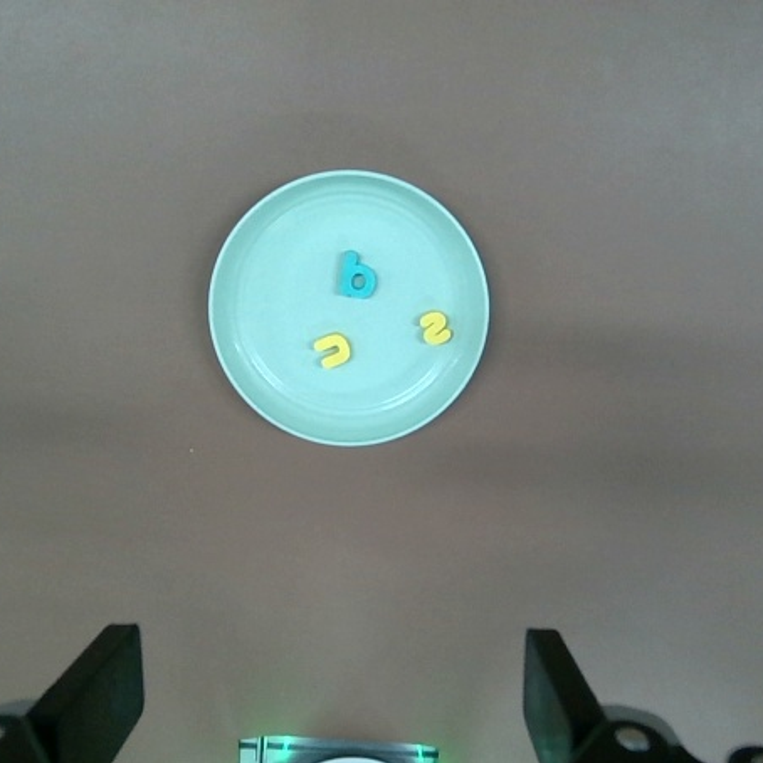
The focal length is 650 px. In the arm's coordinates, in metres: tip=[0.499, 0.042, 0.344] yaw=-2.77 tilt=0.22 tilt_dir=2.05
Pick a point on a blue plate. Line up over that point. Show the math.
Blue plate: at (350, 303)
Spot straight below the gripper: (352, 336)
Error right in the image ≈ -0.001 m
Error up in the image ≈ 0.025 m
Image right, in the arm's axes = (cos(yaw), sin(yaw)) = (cos(-2.77), sin(-2.77)) = (-0.932, -0.363)
Image up, in the arm's axes = (-sin(yaw), cos(yaw)) = (0.363, -0.932)
Move = error right × image right + error up × image up = -0.001 × (-0.932, -0.363) + 0.025 × (0.363, -0.932) = (0.010, -0.023) m
Target = tip + move = (0.499, 0.042) + (0.010, -0.023) = (0.509, 0.019) m
Length of the move = √(0.010² + (-0.023)²) = 0.025 m
Lined up before moving (within 0.02 m)? 0.025 ≥ 0.02, so no
